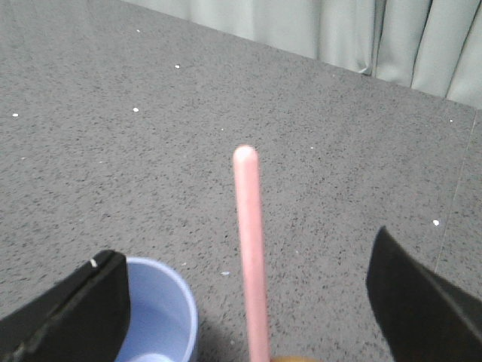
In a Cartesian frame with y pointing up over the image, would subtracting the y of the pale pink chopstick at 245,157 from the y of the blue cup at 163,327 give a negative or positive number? Negative.
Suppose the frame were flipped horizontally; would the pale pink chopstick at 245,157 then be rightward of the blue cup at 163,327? No.
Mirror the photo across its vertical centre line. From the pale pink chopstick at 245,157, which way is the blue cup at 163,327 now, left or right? Right.
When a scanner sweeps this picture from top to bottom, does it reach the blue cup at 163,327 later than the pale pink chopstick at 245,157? Yes.
